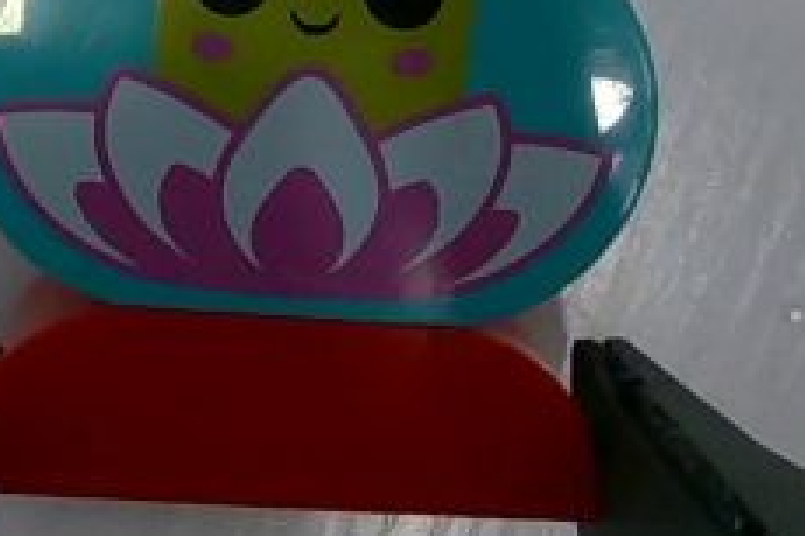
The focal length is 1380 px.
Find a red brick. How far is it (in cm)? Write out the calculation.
Pixel: (267, 422)
Edges: (271, 509), (280, 320)
Apparent size = sqrt((280 - 271)^2 + (509 - 320)^2) = 189 px
Actual size: about 1.8 cm
Depth = focal length * actual size / apparent size = 1380 * 1.8 / 189 = 13.1 cm
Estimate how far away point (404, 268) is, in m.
0.125
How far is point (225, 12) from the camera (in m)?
0.119
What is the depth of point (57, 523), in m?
0.162
